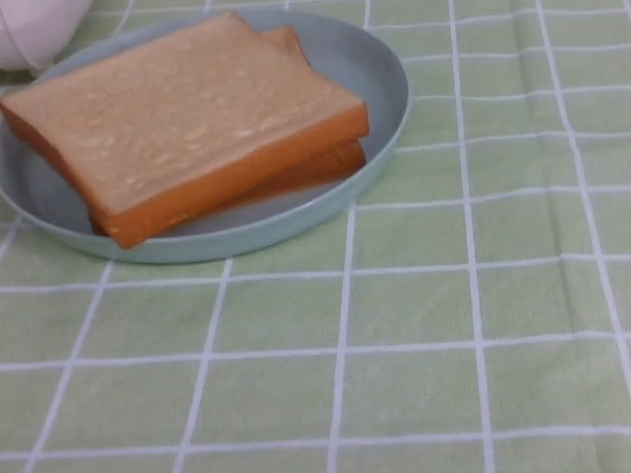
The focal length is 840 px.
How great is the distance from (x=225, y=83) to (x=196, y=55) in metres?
0.031

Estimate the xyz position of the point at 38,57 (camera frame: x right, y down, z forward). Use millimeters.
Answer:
(-138, -90, 442)

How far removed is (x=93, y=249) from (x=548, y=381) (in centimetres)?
18.3

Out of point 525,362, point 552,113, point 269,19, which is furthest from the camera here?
point 269,19

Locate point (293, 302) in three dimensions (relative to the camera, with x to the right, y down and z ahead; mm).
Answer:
(-8, 25, 313)

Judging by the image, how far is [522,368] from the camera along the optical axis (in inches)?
10.71

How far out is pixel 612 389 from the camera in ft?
0.854

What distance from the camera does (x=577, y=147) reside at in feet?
1.172

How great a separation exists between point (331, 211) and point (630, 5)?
225 millimetres

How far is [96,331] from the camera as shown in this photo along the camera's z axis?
1.042ft

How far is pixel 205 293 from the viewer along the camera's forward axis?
0.324m

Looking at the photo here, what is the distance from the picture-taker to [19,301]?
0.336 meters

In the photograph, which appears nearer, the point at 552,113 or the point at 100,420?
the point at 100,420

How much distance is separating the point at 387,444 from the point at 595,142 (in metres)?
0.176

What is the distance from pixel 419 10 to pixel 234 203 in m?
0.192

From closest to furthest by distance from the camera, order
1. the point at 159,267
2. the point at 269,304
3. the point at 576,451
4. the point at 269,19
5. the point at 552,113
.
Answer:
the point at 576,451 < the point at 269,304 < the point at 159,267 < the point at 552,113 < the point at 269,19

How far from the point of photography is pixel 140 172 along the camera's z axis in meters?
0.326

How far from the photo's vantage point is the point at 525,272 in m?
0.306

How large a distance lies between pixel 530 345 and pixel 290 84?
15.4 centimetres

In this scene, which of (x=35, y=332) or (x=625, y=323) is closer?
(x=625, y=323)

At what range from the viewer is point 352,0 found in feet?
1.626

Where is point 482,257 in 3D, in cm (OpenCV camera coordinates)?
(6.3, 0.8, 31.5)

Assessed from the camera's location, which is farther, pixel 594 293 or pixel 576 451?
pixel 594 293
